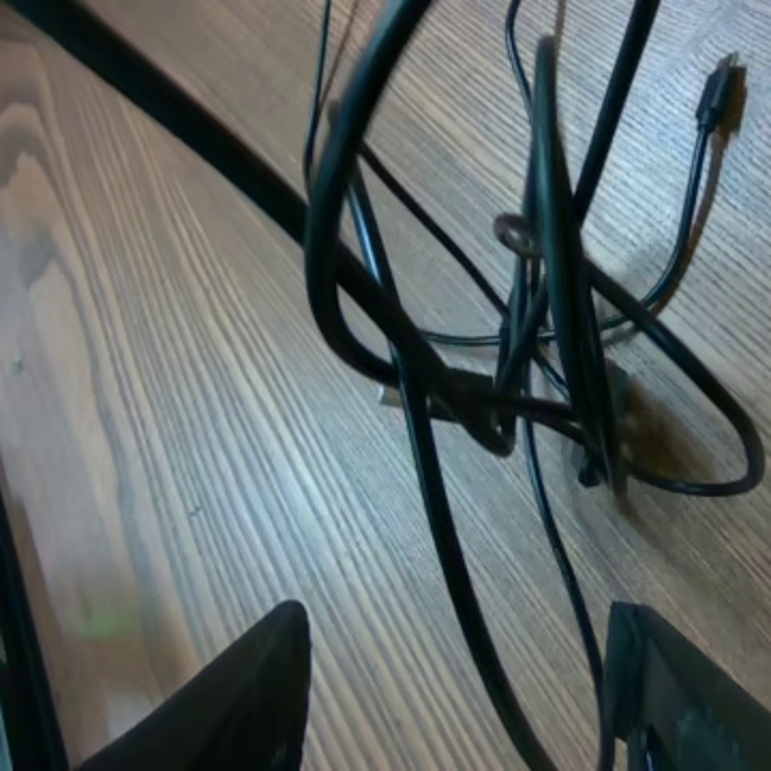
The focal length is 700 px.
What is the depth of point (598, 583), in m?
0.217
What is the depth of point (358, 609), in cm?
26.6
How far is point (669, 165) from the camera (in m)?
0.231
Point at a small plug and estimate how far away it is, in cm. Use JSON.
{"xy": [716, 97], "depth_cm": 22.5}
